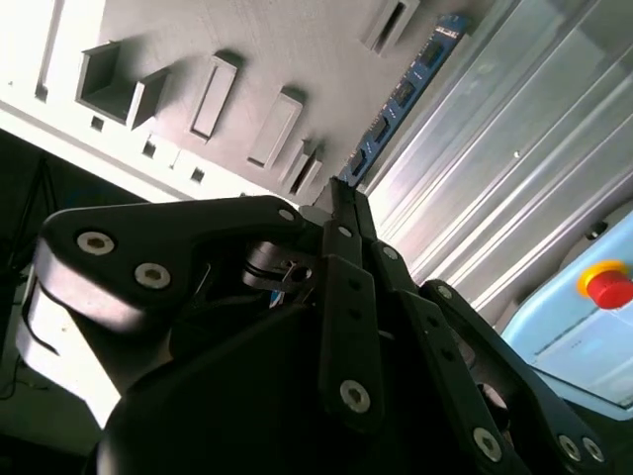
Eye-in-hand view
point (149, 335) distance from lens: 7.3 centimetres
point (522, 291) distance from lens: 35.9 centimetres
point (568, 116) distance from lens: 27.4 centimetres
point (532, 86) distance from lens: 26.4 centimetres
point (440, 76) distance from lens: 26.1 centimetres
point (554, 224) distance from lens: 32.2 centimetres
